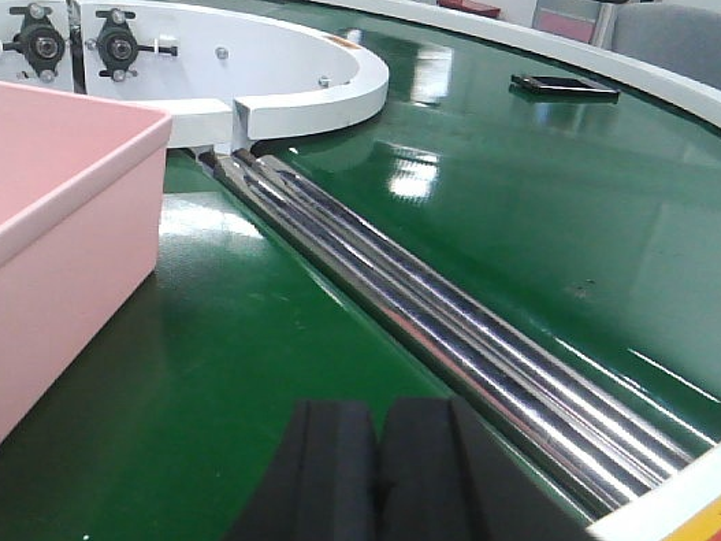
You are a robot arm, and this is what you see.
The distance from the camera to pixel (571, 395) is 39.3 cm.
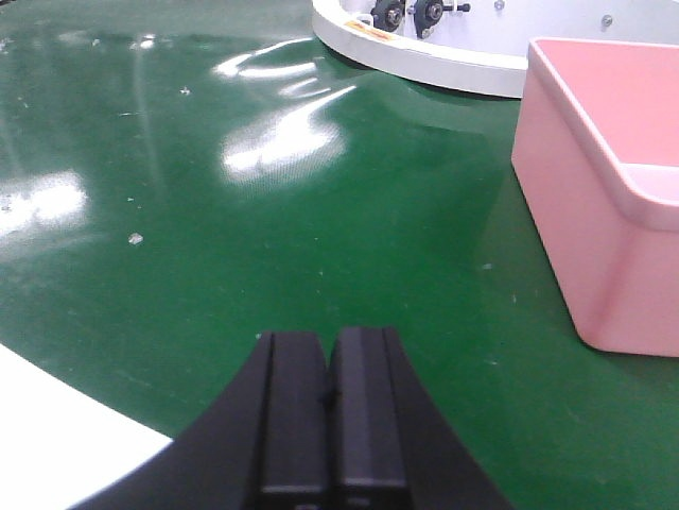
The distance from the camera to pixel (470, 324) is 30.6 cm.
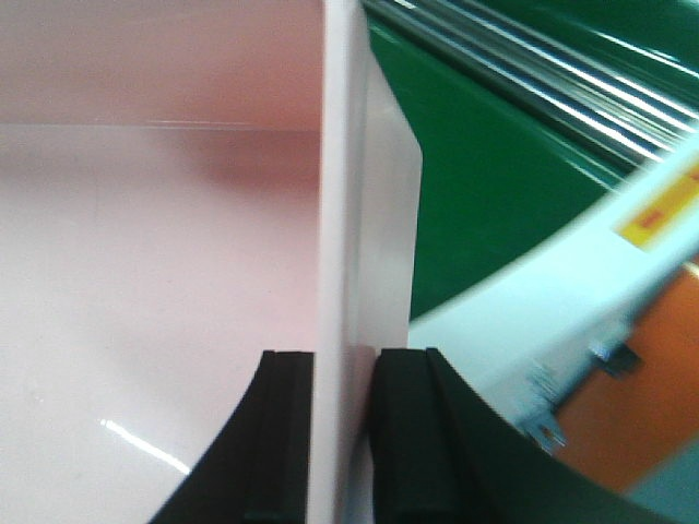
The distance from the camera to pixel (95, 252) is 23.4 cm.
